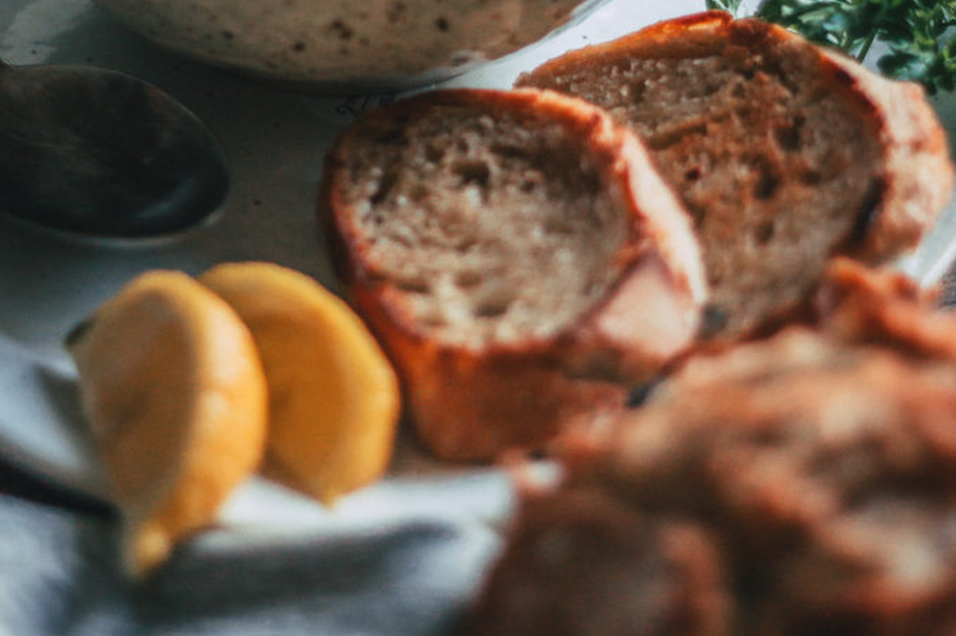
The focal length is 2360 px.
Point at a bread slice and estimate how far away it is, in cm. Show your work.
Position in the image: (768, 154)
Opposite edges: (579, 50), (917, 239)
Apparent span = √((917 − 579)² + (239 − 50)²) = 387 px
Actual span ≈ 6.7 cm
Depth = focal length × actual span / apparent span = 2360 × 6.7 / 387 = 40.9 cm
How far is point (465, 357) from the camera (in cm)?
36.8
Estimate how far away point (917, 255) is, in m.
0.390
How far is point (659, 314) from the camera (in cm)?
37.1
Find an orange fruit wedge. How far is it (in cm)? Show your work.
Position in the image: (170, 407)
Opposite edges: (165, 271), (170, 550)
Apparent span = √((170 − 165)² + (550 − 271)²) = 279 px
Actual span ≈ 4.3 cm
Depth = focal length × actual span / apparent span = 2360 × 4.3 / 279 = 36.4 cm
